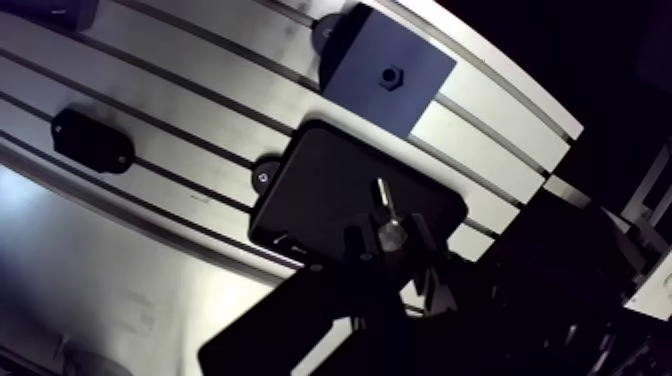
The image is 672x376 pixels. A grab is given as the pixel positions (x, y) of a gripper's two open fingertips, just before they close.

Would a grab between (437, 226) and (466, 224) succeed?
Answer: Yes

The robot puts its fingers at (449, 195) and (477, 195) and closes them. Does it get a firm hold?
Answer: No

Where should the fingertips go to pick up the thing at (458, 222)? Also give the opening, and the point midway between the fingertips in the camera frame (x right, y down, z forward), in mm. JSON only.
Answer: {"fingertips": [[442, 213], [470, 212]], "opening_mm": 35, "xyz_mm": [150, 24, 407]}

